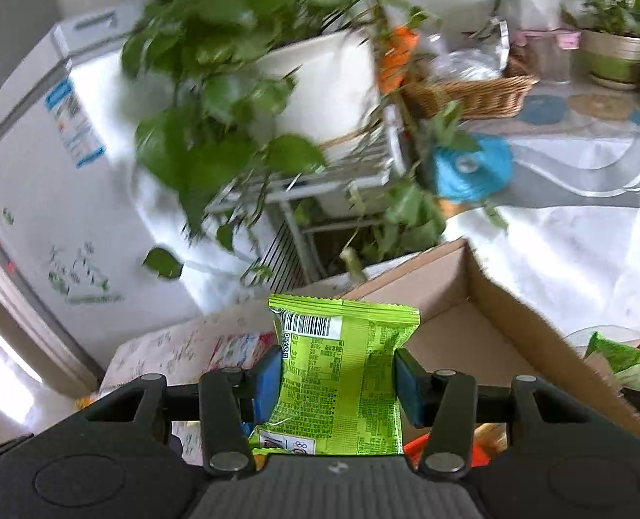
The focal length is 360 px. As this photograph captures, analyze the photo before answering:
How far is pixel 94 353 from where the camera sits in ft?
2.527

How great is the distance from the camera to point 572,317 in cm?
51.2

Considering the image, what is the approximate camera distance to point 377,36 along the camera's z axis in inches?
15.42

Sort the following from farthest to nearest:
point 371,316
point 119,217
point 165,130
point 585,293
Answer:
point 585,293 > point 119,217 > point 165,130 > point 371,316

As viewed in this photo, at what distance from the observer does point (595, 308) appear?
489 mm

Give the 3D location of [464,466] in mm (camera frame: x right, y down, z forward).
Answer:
(25, 36, 52)

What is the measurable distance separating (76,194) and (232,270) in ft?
0.926

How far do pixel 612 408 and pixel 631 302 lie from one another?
428mm

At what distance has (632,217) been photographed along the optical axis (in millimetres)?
373

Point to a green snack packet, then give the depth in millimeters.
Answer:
(344, 377), 126 millimeters

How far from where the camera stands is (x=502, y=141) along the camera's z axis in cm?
38.5

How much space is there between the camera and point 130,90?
15.28 inches

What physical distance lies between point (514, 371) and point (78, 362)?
39.08 inches

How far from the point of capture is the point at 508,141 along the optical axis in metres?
0.383

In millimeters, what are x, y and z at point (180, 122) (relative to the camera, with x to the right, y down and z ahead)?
(-128, -126, 302)

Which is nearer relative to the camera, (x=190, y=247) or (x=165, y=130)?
(x=165, y=130)

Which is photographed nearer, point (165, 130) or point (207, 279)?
point (165, 130)

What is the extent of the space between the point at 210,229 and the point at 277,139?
0.250m
